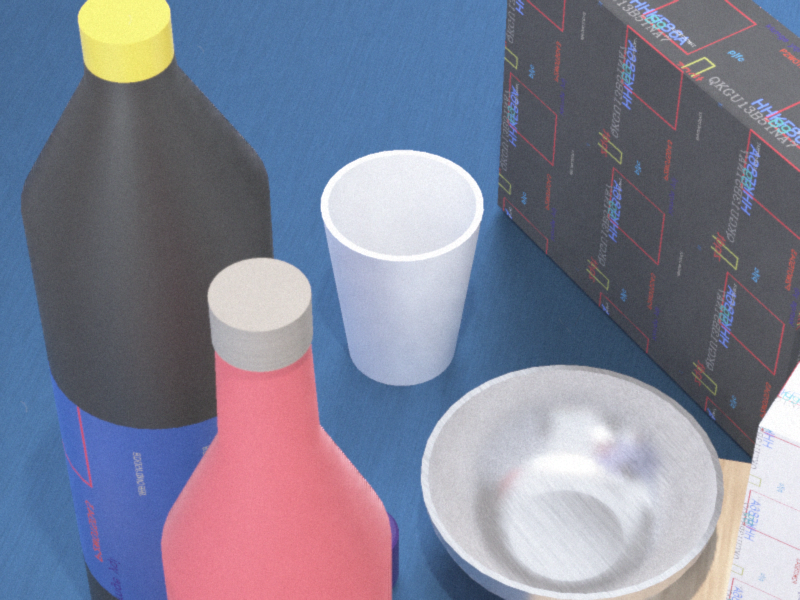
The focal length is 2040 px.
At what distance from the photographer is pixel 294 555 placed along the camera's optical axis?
0.637 meters

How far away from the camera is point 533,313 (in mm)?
1004

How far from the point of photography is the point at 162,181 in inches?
26.89

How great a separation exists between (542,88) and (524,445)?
0.172 meters

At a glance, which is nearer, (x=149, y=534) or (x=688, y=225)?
(x=149, y=534)

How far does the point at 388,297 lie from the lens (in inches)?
36.11

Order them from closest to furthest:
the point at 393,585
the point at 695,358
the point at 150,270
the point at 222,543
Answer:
the point at 222,543
the point at 150,270
the point at 393,585
the point at 695,358

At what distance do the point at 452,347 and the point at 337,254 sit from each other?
0.287 feet

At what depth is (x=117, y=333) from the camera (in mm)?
712

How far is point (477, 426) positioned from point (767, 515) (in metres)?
0.205

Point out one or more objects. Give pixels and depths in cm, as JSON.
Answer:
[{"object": "cup", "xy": [402, 292], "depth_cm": 91.3}]

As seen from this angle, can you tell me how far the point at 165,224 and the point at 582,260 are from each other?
35.5 cm

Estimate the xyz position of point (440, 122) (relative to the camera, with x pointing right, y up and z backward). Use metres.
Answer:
(0.022, 0.096, -1.105)

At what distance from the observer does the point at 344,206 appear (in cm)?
94.5

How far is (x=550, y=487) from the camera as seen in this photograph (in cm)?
91.9

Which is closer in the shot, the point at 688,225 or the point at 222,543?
the point at 222,543

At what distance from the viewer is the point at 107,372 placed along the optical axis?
728 millimetres

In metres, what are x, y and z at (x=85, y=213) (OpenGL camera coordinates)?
(-0.106, 0.029, -0.688)
